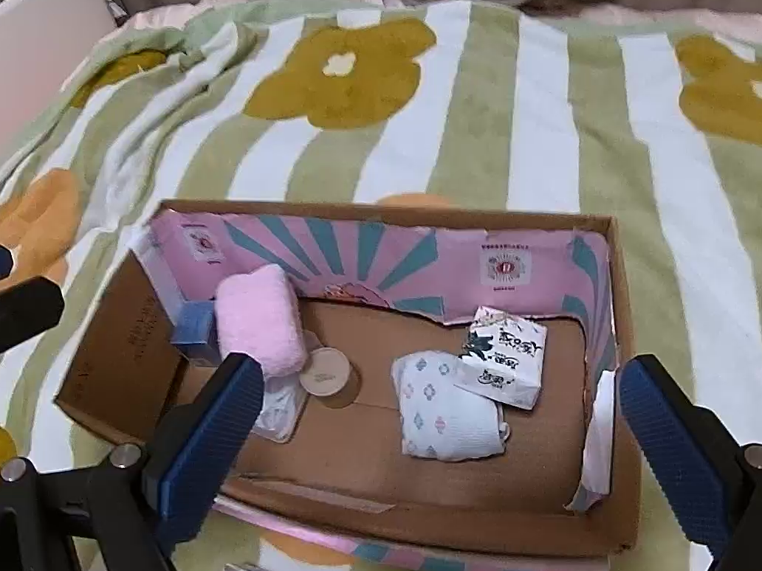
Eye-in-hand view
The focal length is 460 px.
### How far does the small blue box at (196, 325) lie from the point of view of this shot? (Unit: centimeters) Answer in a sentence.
From the viewpoint of this photo, the small blue box at (196, 325) is 29.3 centimeters away.

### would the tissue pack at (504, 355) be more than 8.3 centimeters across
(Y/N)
N

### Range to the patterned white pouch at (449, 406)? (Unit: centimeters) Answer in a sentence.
The patterned white pouch at (449, 406) has a depth from the camera of 23.6 centimeters.

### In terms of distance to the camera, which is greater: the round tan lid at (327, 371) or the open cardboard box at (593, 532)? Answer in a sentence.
Of the round tan lid at (327, 371) and the open cardboard box at (593, 532), the one with the larger depth is the round tan lid.

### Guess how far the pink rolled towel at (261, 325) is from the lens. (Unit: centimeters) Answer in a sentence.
The distance from the camera to the pink rolled towel at (261, 325) is 26.0 centimeters.

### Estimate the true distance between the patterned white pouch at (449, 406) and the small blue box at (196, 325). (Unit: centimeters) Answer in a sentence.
A straight line from the patterned white pouch at (449, 406) to the small blue box at (196, 325) would be 19.3 centimeters long.

